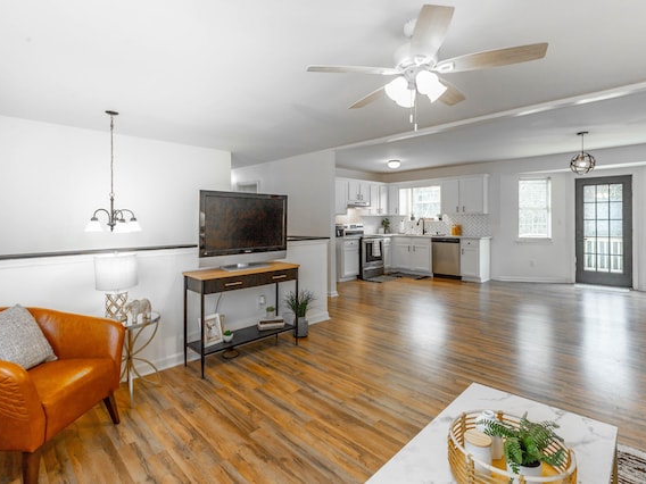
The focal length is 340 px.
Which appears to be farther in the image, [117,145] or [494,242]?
[494,242]

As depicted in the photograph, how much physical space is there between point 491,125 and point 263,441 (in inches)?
180

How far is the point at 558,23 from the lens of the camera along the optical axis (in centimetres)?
209

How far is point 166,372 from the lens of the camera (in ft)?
10.2

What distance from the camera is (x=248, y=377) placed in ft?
9.74

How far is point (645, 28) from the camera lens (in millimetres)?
2155

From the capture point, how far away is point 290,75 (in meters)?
2.84

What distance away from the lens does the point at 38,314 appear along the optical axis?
7.49ft

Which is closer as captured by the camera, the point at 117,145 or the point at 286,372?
the point at 286,372

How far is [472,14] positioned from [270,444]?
9.35 feet

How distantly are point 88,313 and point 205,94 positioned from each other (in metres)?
2.19

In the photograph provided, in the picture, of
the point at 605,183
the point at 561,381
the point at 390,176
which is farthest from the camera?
the point at 390,176

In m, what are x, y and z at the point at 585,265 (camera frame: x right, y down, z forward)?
(5.19, 0.46, 6.62)

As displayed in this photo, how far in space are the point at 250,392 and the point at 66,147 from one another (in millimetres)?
3969

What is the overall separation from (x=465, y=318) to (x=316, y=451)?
3.24 meters

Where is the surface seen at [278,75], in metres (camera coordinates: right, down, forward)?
(-0.37, -1.39, 2.84)

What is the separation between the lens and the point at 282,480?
179 cm

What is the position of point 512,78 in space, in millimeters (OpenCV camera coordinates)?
(1649, -1420, 2920)

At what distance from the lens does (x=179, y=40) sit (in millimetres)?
2300

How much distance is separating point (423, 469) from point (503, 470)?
0.86 feet

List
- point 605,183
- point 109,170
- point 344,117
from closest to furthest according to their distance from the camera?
point 344,117 < point 109,170 < point 605,183

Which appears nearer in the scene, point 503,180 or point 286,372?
point 286,372

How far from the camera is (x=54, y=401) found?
1784mm
